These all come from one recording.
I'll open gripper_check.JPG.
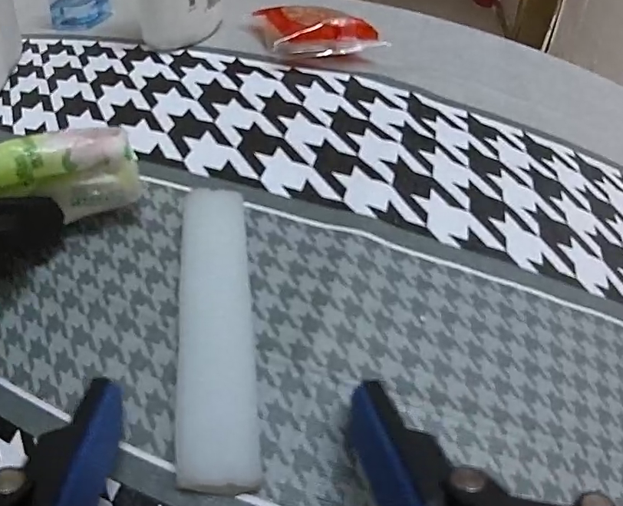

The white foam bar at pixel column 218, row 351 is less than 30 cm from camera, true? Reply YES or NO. YES
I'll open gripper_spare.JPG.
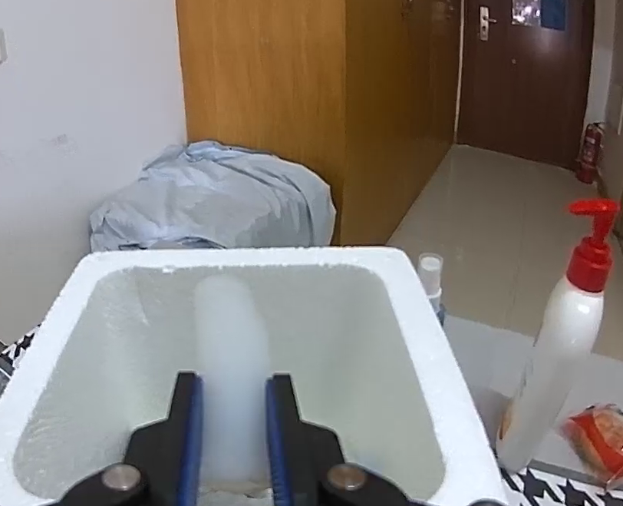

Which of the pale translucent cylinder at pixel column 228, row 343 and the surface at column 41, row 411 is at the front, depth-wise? the pale translucent cylinder at pixel column 228, row 343
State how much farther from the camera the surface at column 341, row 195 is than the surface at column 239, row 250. roughly 122.3 cm
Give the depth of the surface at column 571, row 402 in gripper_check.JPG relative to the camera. roughly 14.1 cm
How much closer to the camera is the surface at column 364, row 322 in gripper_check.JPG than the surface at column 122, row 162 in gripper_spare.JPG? 119.5 cm
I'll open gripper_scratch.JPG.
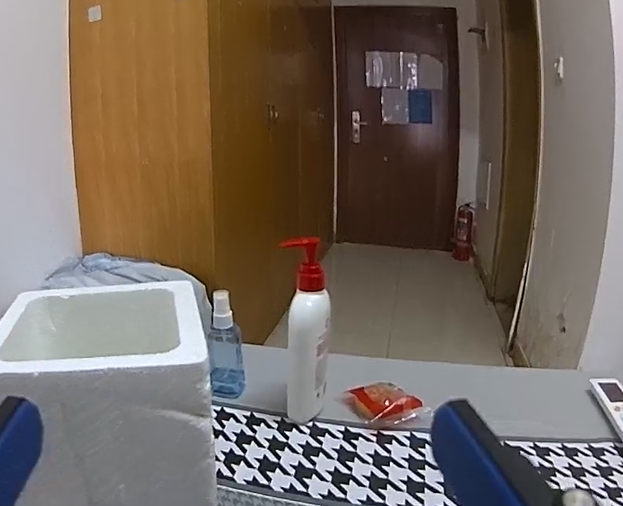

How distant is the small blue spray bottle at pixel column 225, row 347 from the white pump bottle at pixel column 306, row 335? roughly 11.6 cm
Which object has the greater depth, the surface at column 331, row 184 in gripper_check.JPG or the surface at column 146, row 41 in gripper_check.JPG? the surface at column 146, row 41 in gripper_check.JPG
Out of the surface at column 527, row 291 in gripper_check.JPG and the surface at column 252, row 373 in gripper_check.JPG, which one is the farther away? the surface at column 527, row 291 in gripper_check.JPG
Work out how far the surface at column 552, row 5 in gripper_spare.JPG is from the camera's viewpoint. roughly 283.8 cm
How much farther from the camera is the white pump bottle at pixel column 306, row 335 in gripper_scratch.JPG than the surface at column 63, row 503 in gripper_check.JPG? 40.6 cm
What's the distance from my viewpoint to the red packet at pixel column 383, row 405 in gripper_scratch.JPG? roughly 49.8 cm
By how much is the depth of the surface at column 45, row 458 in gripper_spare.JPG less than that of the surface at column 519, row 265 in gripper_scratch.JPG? 258.3 cm
